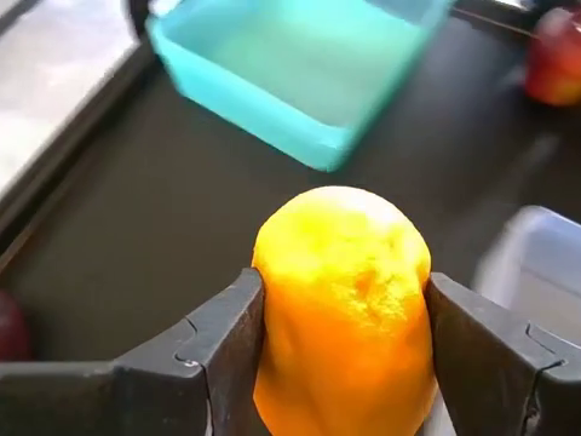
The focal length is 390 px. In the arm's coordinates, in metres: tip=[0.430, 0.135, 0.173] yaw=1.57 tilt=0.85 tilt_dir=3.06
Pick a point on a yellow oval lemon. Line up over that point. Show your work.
Yellow oval lemon: pixel (341, 303)
Going straight down, the gripper lands at: (347, 290)
Gap right in the image: about -0.005 m
Gap up in the image: about -0.010 m
Image right, in the arm's axes = (cos(yaw), sin(yaw)) = (cos(1.57), sin(1.57)) = (0.001, 1.000)
Image up, in the arm's axes = (-sin(yaw), cos(yaw)) = (-1.000, 0.001)
Move = gap right * image right + gap up * image up = -0.005 * (0.001, 1.000) + (-0.010) * (-1.000, 0.001) = (0.010, -0.005) m
New position = tip + move = (0.430, 0.135) + (0.010, -0.005) = (0.440, 0.130) m
Distance to move = sqrt(0.010^2 + (-0.005)^2) = 0.011 m
Lined up before the move (within 0.02 m)? 0.011 < 0.02, so yes
